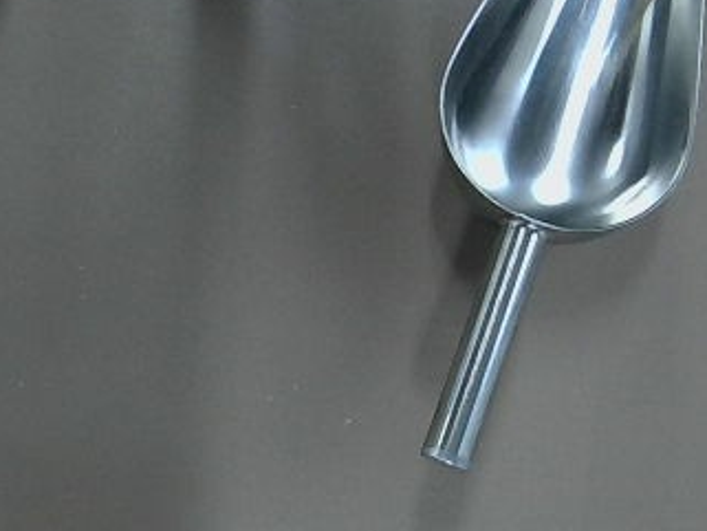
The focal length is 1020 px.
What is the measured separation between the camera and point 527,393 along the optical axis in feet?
1.39

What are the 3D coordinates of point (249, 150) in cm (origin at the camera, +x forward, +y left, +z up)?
(43.0, 4.4, 4.8)

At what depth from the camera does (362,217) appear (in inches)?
16.89

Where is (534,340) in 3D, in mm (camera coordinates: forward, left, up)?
(426, -75, -31)

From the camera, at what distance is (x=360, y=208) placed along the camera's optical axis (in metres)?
0.43

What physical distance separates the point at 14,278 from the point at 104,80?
3.61 inches

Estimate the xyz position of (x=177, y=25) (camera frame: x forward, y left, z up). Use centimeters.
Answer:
(43.6, 7.5, 10.1)

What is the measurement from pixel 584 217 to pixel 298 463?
0.15 meters

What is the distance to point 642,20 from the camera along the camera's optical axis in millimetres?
426

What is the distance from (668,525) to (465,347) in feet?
0.41

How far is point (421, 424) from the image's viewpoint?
419mm

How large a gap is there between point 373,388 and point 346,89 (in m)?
0.13

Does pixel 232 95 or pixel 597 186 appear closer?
pixel 597 186

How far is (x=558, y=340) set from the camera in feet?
1.40

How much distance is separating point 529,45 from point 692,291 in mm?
123

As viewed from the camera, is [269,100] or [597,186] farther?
[269,100]

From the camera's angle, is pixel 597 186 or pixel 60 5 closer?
pixel 597 186

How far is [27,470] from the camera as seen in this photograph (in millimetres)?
409

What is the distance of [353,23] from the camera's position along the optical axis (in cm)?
44.0

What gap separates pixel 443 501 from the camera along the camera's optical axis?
1.362ft

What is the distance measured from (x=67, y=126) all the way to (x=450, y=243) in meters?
0.17
